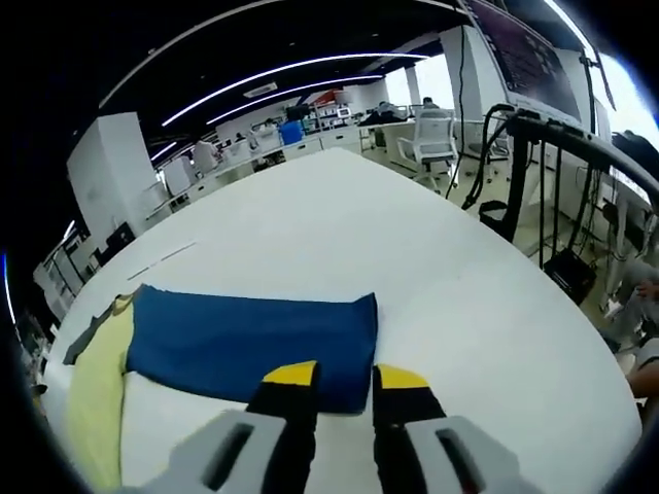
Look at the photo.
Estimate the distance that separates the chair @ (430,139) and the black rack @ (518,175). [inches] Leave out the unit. 74.0
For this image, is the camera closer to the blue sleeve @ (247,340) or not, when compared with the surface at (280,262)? Yes
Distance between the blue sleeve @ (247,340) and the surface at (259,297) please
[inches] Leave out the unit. 2.2
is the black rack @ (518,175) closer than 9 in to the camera No
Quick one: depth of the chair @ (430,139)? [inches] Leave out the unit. 71.6
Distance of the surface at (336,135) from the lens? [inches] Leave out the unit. 77.4
